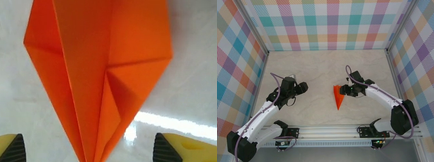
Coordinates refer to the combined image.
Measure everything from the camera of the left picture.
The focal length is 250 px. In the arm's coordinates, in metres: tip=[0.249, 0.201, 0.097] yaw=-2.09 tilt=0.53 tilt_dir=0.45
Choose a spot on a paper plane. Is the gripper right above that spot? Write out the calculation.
Paper plane: pixel (100, 38)
Where the gripper would land: (141, 86)
Error right in the picture ≈ -0.026 m
Error up in the picture ≈ 0.031 m
Picture right, in the arm's axes = (cos(yaw), sin(yaw)) = (cos(-2.09), sin(-2.09)) = (-0.496, -0.868)
Picture up, in the arm's axes = (-sin(yaw), cos(yaw)) = (0.868, -0.496)
Move = error right × picture right + error up × picture up = -0.026 × (-0.496, -0.868) + 0.031 × (0.868, -0.496) = (0.040, 0.007) m
Goal = tip + move = (0.249, 0.201) + (0.040, 0.007) = (0.289, 0.208) m
Distance to move = √(0.040² + 0.007²) = 0.041 m
Lined up (within 0.02 m)? 0.041 ≥ 0.02, so no
